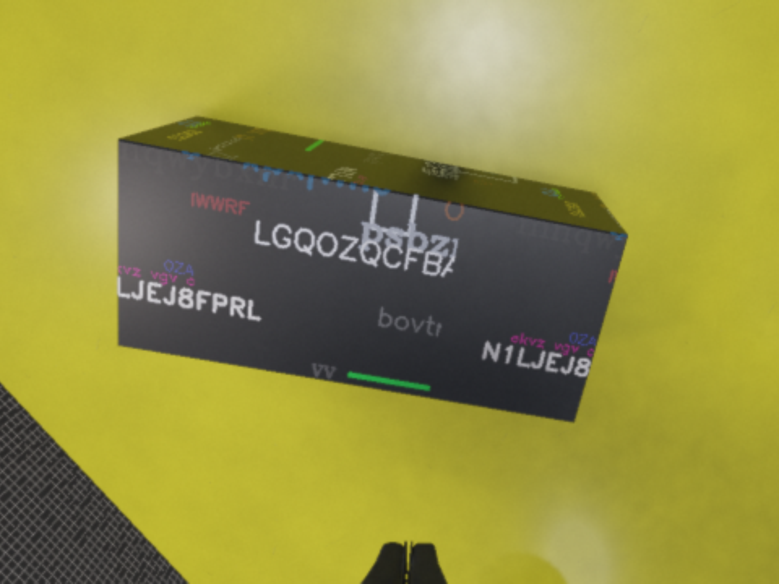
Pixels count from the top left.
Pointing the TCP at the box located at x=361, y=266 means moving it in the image up.
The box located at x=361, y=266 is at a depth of 26 centimeters.
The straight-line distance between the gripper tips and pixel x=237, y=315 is 14 centimeters.
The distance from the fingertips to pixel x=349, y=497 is 24 centimeters.
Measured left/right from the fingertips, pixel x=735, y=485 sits 18 centimeters right.
